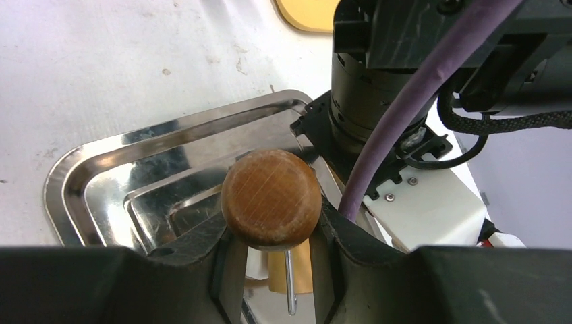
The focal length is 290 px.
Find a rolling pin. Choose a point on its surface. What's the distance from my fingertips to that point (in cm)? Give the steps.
Where the fingertips would meet: pixel (277, 197), depth ≈ 14.9 cm
Rolling pin: pixel (270, 195), depth ≈ 8.6 cm
Ahead = object depth - fingertip depth = 8.6 - 14.9 = -6.3 cm
Right of the fingertips ≈ -0.1 cm
Down from the fingertips ≈ -0.8 cm
Straight-line distance = √(ahead² + right² + down²) = √((-6.3)² + (-0.1)² + (-0.8)²) = 6.4 cm
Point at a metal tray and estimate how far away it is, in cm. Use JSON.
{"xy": [131, 190], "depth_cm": 21.7}
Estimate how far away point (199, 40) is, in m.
0.286
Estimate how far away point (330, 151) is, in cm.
21.4
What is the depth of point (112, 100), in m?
0.226
